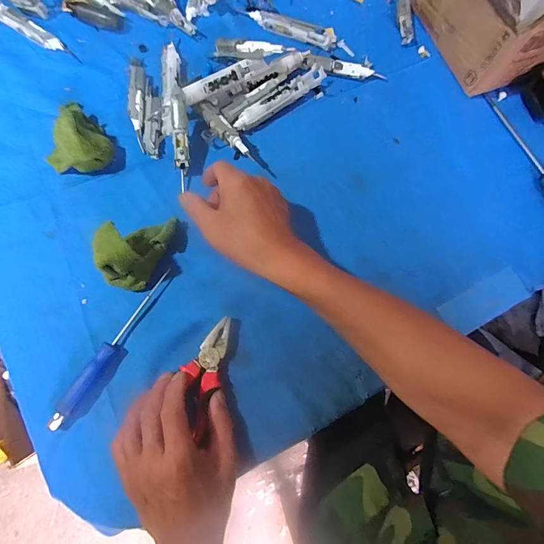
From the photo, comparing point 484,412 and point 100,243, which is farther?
point 100,243

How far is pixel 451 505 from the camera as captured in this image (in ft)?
1.407

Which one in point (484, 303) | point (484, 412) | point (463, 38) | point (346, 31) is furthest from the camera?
point (346, 31)

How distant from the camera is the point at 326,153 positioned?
0.466m

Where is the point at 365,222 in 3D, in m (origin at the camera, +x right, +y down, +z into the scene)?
(0.116, -0.061, 0.442)

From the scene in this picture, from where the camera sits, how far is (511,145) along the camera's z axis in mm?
473

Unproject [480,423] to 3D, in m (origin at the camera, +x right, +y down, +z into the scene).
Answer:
(0.157, 0.114, 0.269)

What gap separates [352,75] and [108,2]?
0.353 metres

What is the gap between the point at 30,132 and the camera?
1.471ft

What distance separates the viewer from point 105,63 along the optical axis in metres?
0.482

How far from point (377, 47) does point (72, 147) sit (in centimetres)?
43.7

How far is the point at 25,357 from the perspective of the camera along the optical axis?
0.373m

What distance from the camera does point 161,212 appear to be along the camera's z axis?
42.9cm

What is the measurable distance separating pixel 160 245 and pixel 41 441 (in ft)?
0.734

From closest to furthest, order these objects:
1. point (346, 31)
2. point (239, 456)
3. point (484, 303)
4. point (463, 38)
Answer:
1. point (239, 456)
2. point (484, 303)
3. point (463, 38)
4. point (346, 31)

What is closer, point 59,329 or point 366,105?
point 59,329

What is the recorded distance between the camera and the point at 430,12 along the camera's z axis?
499 millimetres

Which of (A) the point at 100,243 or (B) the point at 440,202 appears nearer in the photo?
(A) the point at 100,243

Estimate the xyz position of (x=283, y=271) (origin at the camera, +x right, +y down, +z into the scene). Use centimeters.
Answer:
(1.0, 0.0, 32.3)

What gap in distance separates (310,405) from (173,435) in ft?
0.466

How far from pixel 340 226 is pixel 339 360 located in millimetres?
160

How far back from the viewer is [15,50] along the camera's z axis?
1.572 feet

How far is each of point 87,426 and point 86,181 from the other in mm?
279
